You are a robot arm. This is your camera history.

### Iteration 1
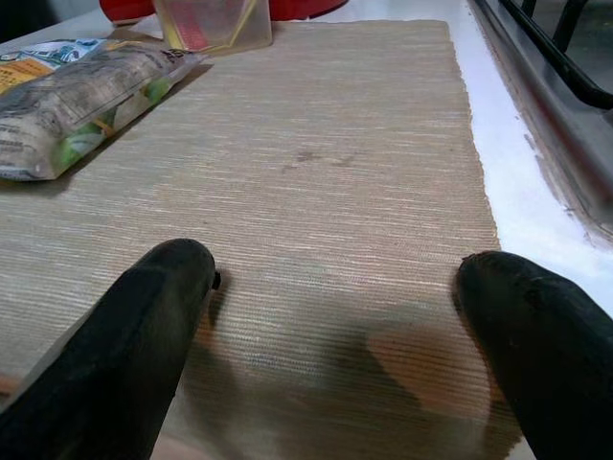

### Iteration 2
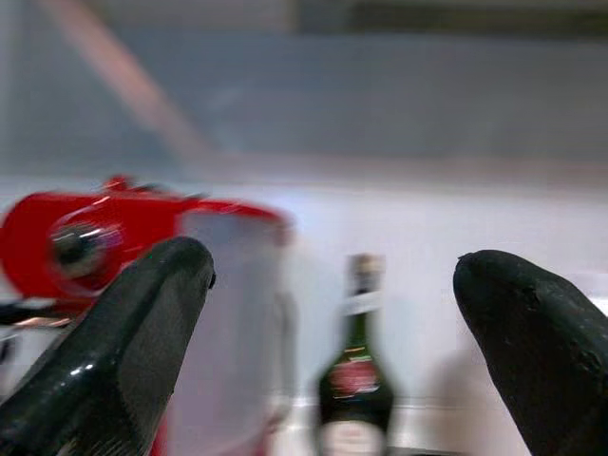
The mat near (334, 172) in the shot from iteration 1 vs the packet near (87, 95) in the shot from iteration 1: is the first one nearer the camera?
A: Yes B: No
A
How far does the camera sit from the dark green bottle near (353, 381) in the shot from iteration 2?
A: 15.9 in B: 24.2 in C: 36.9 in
A
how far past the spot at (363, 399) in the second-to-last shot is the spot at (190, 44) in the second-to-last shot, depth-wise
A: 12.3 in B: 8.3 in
B
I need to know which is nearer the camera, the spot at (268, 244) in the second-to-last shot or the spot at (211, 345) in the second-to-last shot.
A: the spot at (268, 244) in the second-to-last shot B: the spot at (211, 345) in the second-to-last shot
B
